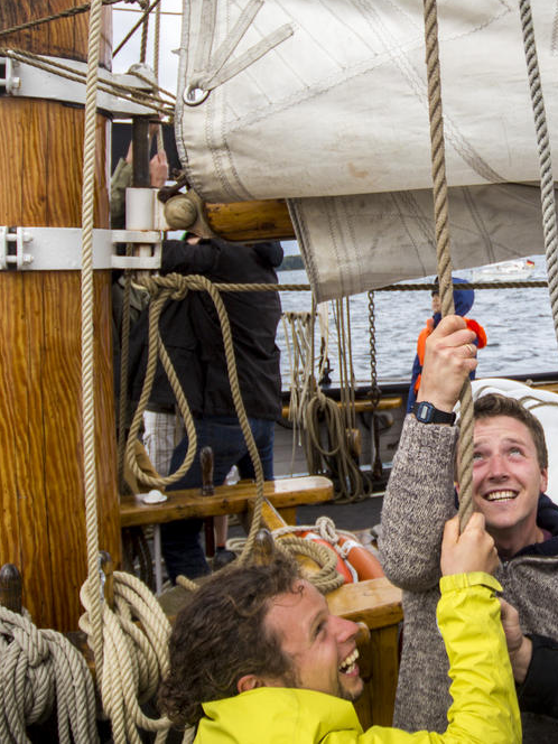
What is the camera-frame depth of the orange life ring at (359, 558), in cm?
232.6
